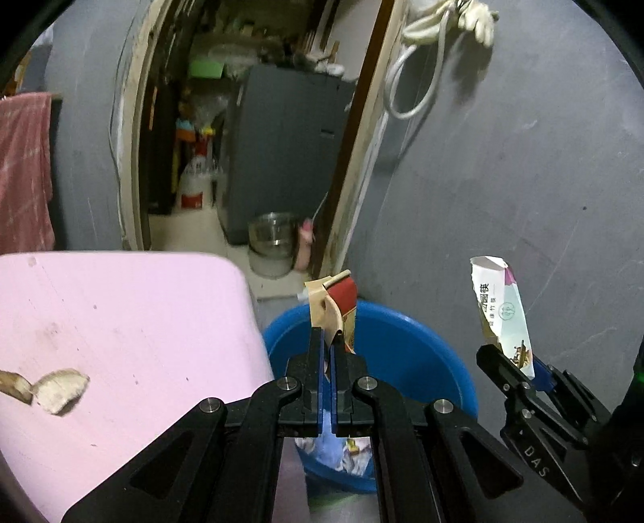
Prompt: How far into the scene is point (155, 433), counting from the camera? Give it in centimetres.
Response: About 9.3 cm.

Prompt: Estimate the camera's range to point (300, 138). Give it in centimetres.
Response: About 96.8 cm.

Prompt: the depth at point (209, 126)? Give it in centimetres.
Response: About 133.0 cm.

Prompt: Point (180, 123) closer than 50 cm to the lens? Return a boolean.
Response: False

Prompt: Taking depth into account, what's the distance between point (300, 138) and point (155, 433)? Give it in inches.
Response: About 43.4 in.

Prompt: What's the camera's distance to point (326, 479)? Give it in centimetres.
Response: About 14.1 cm.

